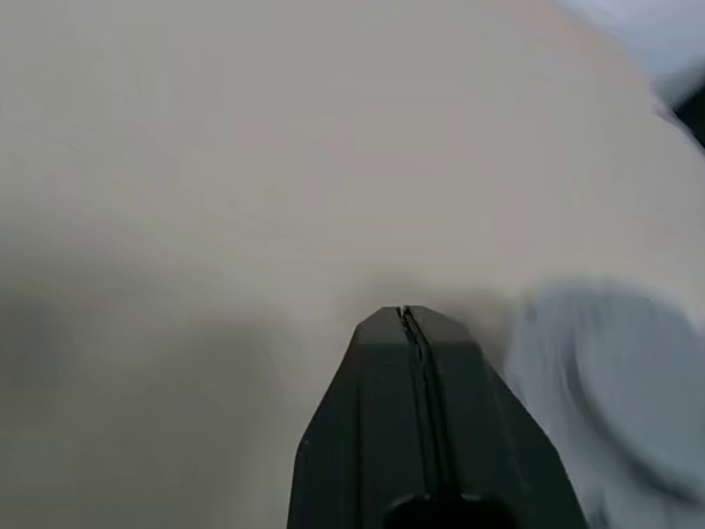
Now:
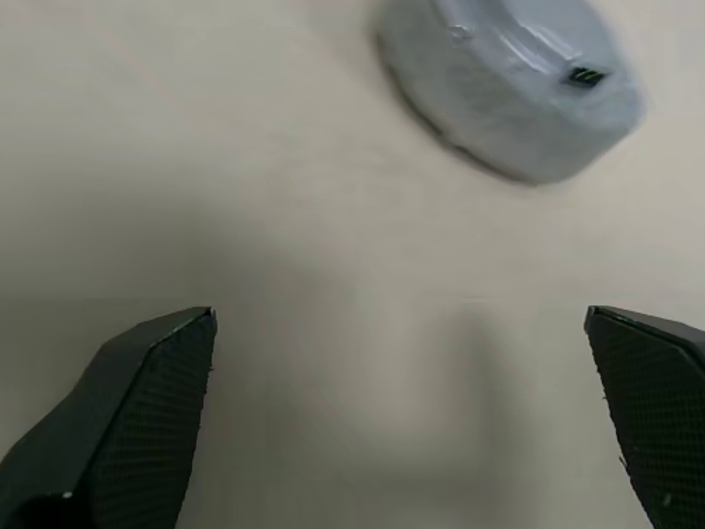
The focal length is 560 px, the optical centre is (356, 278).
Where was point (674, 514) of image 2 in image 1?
on the gripper
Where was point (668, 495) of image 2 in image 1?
on the gripper
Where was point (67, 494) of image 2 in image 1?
on the gripper
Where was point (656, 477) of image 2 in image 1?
on the gripper
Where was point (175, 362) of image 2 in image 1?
on the gripper
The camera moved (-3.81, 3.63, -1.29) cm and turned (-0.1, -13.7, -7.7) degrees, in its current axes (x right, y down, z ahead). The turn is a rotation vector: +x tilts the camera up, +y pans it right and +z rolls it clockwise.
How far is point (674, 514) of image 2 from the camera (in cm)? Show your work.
Match in image 1: it moves with the camera, so can't triangulate
Depth by eye ≈ 7.4 cm
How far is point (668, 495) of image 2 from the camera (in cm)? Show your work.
Match in image 1: it moves with the camera, so can't triangulate
Depth by eye ≈ 7.5 cm
